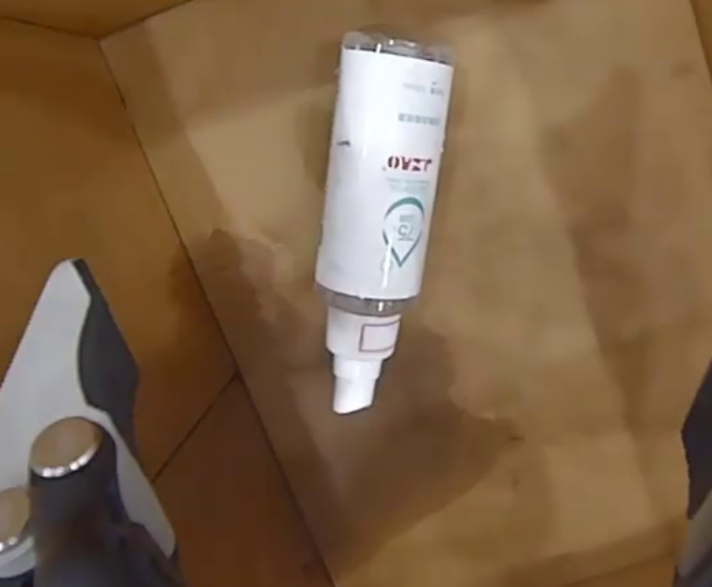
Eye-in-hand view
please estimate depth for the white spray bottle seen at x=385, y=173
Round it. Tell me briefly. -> The distance between the lens and the white spray bottle seen at x=385, y=173 is 22 cm.
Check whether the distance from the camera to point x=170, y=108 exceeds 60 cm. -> no
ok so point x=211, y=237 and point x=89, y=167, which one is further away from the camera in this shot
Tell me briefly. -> Comparing point x=89, y=167 and point x=211, y=237, the more distant object is point x=211, y=237.
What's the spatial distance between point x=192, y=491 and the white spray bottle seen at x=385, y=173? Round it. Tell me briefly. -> Going straight from point x=192, y=491 to the white spray bottle seen at x=385, y=173 covers 12 cm.
